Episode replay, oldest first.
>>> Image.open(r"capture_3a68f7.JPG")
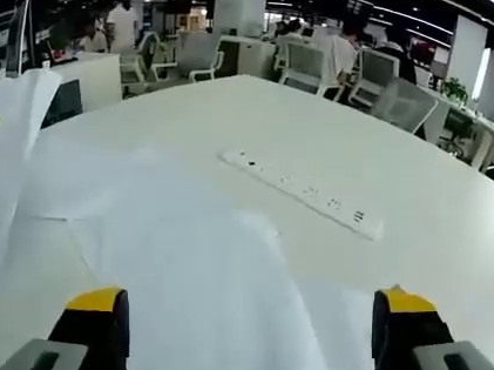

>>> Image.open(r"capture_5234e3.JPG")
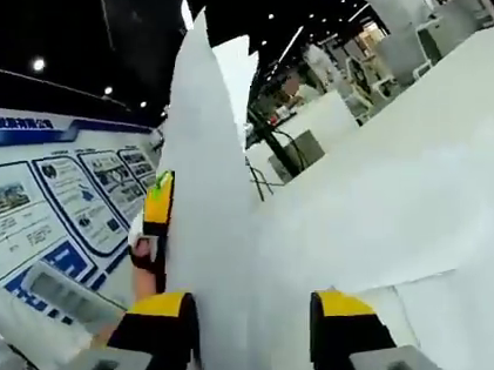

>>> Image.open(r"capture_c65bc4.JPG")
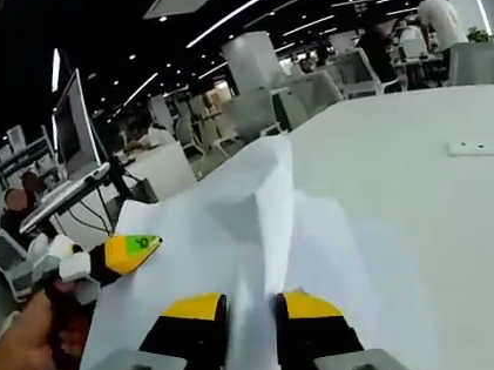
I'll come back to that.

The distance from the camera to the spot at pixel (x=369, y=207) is 26.2 cm.
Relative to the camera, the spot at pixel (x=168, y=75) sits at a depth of 525.4 cm.
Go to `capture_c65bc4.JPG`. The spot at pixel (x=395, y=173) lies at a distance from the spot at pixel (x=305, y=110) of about 321.0 cm.
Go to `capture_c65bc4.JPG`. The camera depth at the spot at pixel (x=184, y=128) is 278.2 cm.
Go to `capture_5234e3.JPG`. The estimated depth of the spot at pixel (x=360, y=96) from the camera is 210.7 cm.
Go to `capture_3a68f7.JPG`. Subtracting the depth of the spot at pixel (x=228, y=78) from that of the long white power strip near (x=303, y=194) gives -58.2 cm.
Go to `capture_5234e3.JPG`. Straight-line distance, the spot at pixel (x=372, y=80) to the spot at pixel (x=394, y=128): 217.0 cm.
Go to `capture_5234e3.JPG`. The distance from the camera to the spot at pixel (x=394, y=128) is 36.3 cm.
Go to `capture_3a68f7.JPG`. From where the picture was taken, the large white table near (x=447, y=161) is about 56.6 cm away.
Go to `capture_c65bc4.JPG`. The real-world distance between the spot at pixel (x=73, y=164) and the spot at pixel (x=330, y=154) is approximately 70.1 cm.
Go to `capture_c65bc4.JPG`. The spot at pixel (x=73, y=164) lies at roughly 60.9 cm from the camera.
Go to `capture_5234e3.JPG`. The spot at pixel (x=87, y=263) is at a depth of 158.6 cm.
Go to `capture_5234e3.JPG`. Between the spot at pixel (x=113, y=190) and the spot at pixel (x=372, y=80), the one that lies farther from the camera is the spot at pixel (x=113, y=190).
